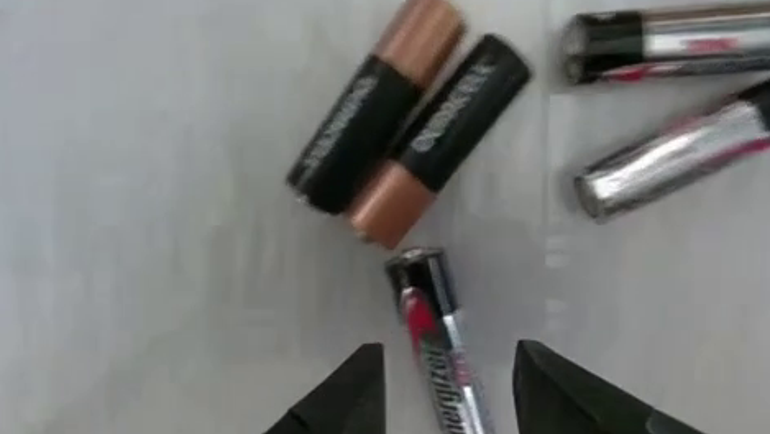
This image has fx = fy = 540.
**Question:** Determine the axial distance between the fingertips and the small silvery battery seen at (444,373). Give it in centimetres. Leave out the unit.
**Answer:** 1.2

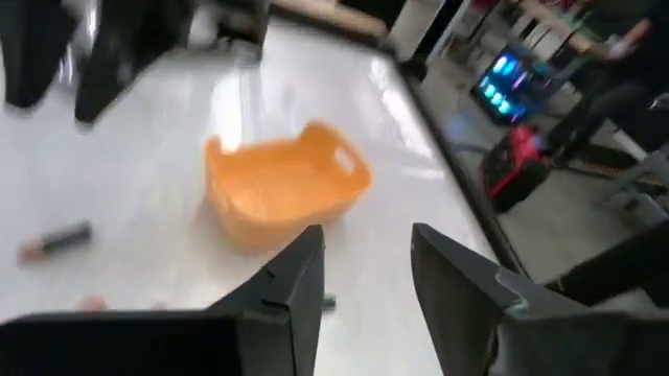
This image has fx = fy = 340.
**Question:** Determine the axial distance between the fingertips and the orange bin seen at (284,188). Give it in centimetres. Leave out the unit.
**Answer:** 24.8

